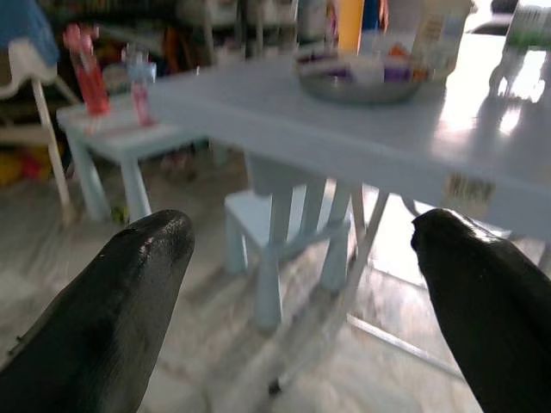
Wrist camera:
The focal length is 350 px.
Which is nearest the camera out of the surface at <302, 275> and the surface at <211, 117>? Use a full sentence.
Depth-wise, of the surface at <302, 275> and the surface at <211, 117>, the nearer is the surface at <211, 117>.
What is the depth value of the surface at <351, 280>? Use a full sentence.
Measured from the camera, the surface at <351, 280> is 82.9 centimetres away.
From this vantage point, how far off is the surface at <331, 280>? Use a full sentence.
The surface at <331, 280> has a depth from the camera of 108.2 centimetres.
Distance to the surface at <254, 114> exceeds distance to the surface at <438, 223> by how much? Use a full sentence.
Behind the surface at <438, 223>, at a greater camera distance, sits the surface at <254, 114>, by 25.7 centimetres.
